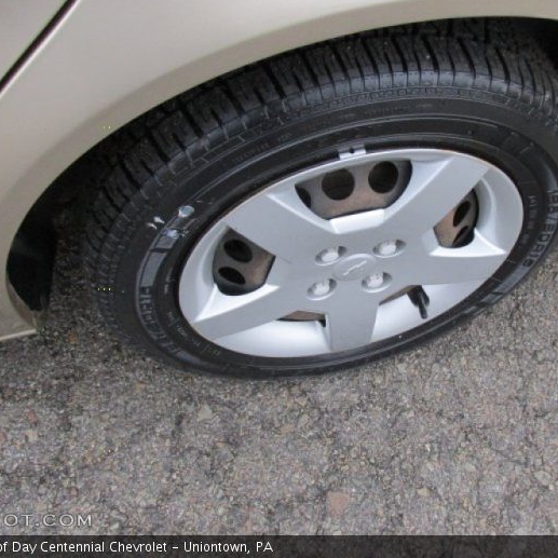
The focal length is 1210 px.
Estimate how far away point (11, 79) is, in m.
1.128
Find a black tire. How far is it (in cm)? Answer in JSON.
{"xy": [309, 128], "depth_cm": 124.3}
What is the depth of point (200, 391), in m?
1.632
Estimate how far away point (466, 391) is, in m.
1.631
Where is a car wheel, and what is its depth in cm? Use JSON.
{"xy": [339, 199], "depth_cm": 137.0}
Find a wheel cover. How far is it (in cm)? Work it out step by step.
Position in the image: (351, 253)
Endpoints: (182, 308), (519, 198)
Span in pixels = √((519 − 182)² + (308 − 198)²) = 354 px
Real span ≈ 41.9 cm
Distance = focal length × real span / span in pixels = 1210 × 41.9 / 354 = 143.2 cm
